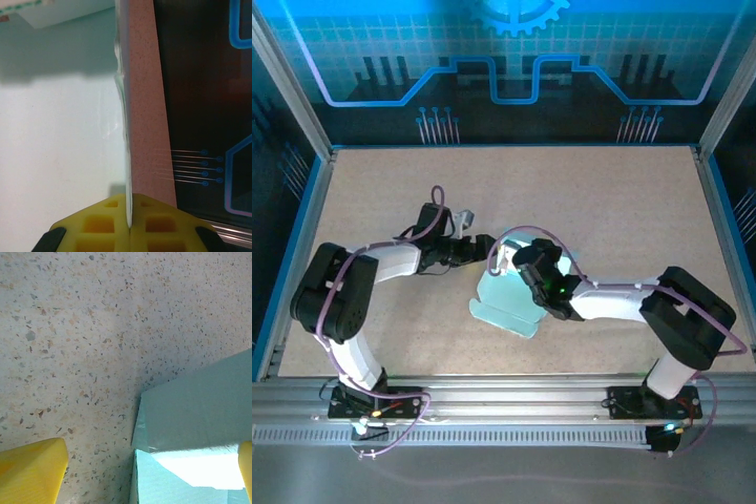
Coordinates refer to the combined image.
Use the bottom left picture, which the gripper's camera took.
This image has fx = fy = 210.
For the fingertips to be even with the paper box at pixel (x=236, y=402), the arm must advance 1.5 centimetres.
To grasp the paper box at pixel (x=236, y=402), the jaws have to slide right.
